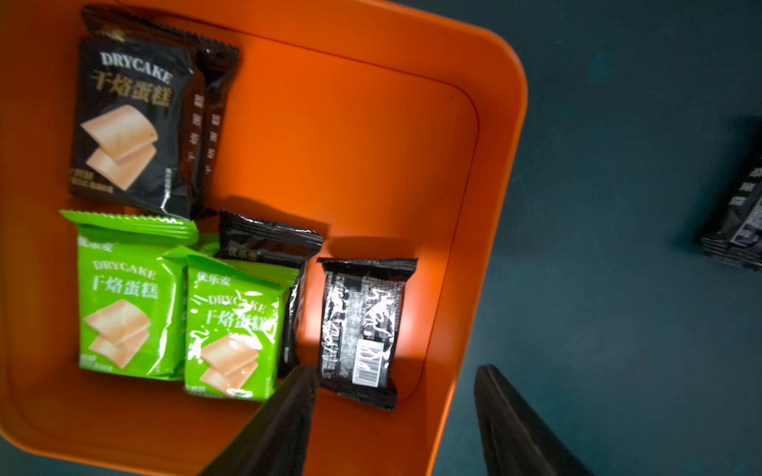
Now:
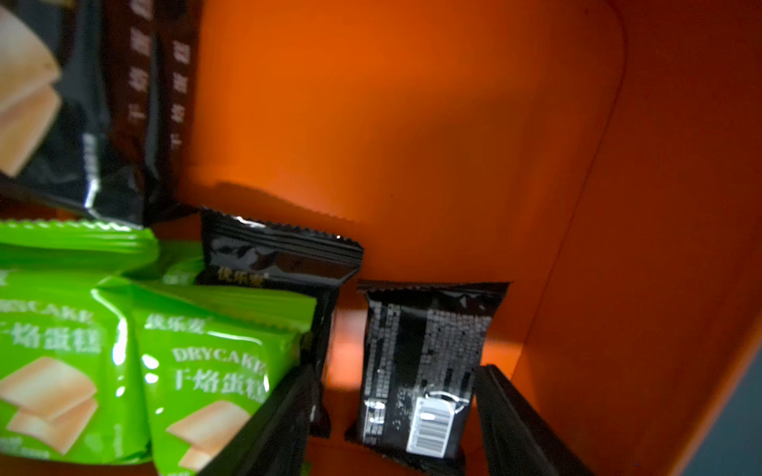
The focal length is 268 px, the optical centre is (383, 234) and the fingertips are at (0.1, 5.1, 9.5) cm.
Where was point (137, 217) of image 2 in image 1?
[187, 215]
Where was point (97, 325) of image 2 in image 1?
[157, 280]
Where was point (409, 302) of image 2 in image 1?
[351, 272]
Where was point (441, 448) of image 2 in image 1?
[376, 379]
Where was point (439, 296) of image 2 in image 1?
[371, 268]
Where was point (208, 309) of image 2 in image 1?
[235, 269]
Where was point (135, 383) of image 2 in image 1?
[175, 321]
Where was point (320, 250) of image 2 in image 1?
[294, 238]
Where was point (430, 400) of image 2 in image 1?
[367, 341]
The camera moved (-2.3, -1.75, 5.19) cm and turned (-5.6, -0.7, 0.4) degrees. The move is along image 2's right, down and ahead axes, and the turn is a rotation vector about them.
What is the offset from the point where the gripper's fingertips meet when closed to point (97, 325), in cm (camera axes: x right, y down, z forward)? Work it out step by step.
Same point in image 1: (157, 280)
Lens distortion: small
With the camera's turn undone = (157, 280) rotated by (5.6, 0.7, -0.4) degrees = (165, 255)
Parallax in y = 255 − 325 = -70 px
Pixels from centre = 255 − 234 = 21 px
Depth = (focal length × move down − pixels from centre × move ahead) ÷ parallax = (268 × (-1.75) − 21 × 5.19) ÷ (-70) = (-469 − 108.99) ÷ (-70) = -577.99 ÷ (-70) = 8.3 cm
Right of the camera ≈ -8.9 cm
Down from the camera ≈ 2.6 cm
From the fingertips = (right, down, depth) − fingertips = (-8.9, 2.6, 8.3) − (0.1, 5.1, 9.5) = (-9.0, -2.5, -1.2) cm
If I closed now, would that point be between the fingertips? no
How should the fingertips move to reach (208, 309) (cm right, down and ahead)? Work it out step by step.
Same point in image 1: (235, 269)
Lens distortion: small
With the camera's turn undone = (235, 269) rotated by (5.6, 0.7, -0.4) degrees = (241, 243)
Parallax in y = 243 − 309 = -66 px
Pixels from centre = 243 − 234 = 9 px
Depth = (focal length × move down − pixels from centre × move ahead) ÷ parallax = (268 × (-1.75) − 9 × 5.19) ÷ (-66) = (-469 − 46.71) ÷ (-66) = -515.71 ÷ (-66) = 7.8 cm
Right of the camera ≈ -5.1 cm
Down from the camera ≈ 2.0 cm
From the fingertips = (right, down, depth) − fingertips = (-5.1, 2.0, 7.8) − (0.1, 5.1, 9.5) = (-5.2, -3.1, -1.7) cm
If I closed now, would that point be between the fingertips? no
